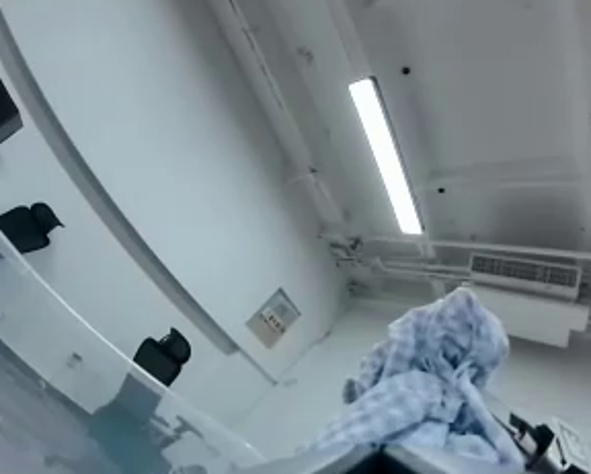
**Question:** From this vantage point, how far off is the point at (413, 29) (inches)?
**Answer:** 77.9

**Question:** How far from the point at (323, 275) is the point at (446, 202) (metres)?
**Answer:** 1.658

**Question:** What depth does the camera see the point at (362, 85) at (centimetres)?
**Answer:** 187.7

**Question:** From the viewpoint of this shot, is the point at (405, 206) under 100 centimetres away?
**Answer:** no

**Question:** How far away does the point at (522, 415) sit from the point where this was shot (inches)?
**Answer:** 69.0

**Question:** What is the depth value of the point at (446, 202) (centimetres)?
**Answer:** 262.0

